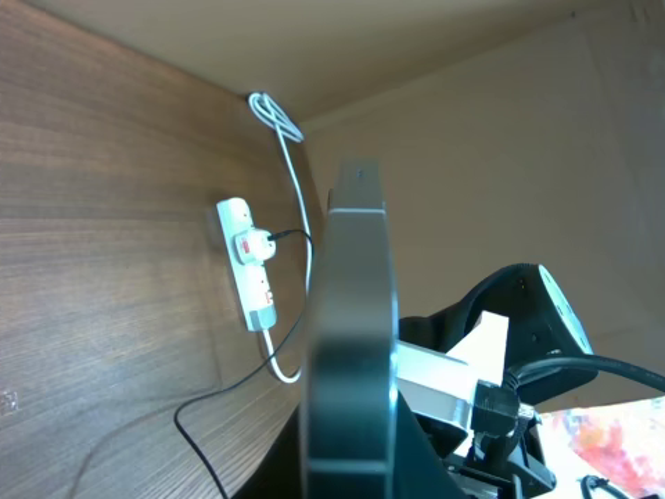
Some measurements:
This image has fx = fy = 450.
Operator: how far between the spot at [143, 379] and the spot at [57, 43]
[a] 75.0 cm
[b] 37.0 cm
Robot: [b] 37.0 cm
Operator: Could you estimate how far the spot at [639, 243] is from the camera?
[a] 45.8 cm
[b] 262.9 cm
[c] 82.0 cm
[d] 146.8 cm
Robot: [c] 82.0 cm
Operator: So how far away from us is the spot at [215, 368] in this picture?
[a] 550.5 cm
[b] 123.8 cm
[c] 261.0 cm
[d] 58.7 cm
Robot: [d] 58.7 cm
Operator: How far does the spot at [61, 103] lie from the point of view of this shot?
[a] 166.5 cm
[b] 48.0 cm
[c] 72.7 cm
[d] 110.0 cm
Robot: [b] 48.0 cm
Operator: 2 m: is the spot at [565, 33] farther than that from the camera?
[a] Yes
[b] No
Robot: [b] No
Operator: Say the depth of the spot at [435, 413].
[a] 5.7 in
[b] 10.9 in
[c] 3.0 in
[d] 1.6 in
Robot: [a] 5.7 in
